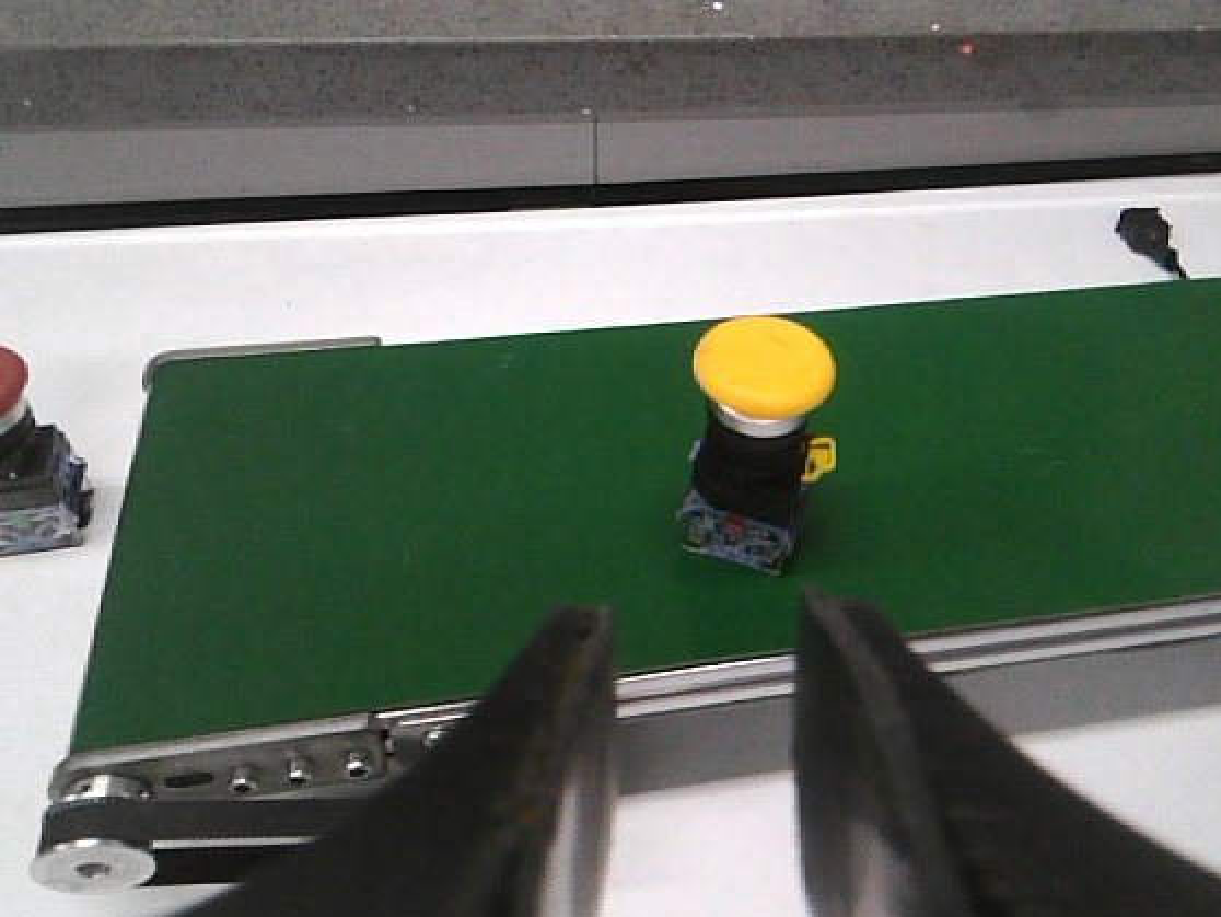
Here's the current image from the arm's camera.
[request] If the image were flipped left-to-right, on which side of the red-capped button at (12, 364) would the yellow button at (766, 368) be, right or left?
[reply] left
[request] After mirroring the image horizontally, which of the two has the smaller x coordinate, the yellow button at (766, 368) or the red-capped button at (12, 364)?
[reply] the yellow button
